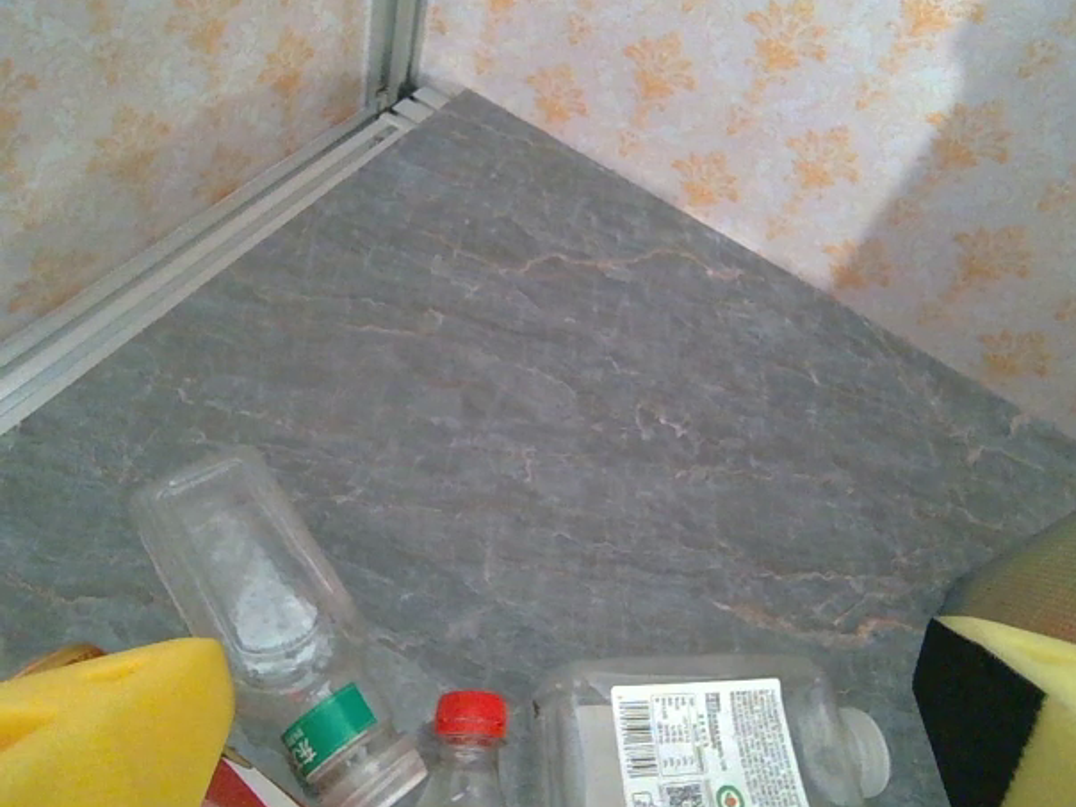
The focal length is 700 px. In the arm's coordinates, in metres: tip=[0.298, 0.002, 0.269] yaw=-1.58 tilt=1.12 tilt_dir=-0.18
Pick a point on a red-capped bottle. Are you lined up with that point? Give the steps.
Red-capped bottle: at (460, 795)
Spot straight below the gripper: below the picture
Offset right in the picture: about 0.029 m
Offset up in the picture: about 0.009 m
Picture right, in the arm's axes = (cos(yaw), sin(yaw)) = (cos(-1.58), sin(-1.58)) = (-0.009, -1.000)
Picture up, in the arm's axes = (-sin(yaw), cos(yaw)) = (1.000, -0.009)
Move = offset right * picture right + offset up * picture up = 0.029 * (-0.009, -1.000) + 0.009 * (1.000, -0.009) = (0.009, -0.029) m
New position = tip + move = (0.298, 0.002) + (0.009, -0.029) = (0.307, -0.027) m
Length of the move = sqrt(0.009^2 + (-0.029)^2) = 0.030 m
Lined up (within 0.02 m)? 0.030 >= 0.02, so no
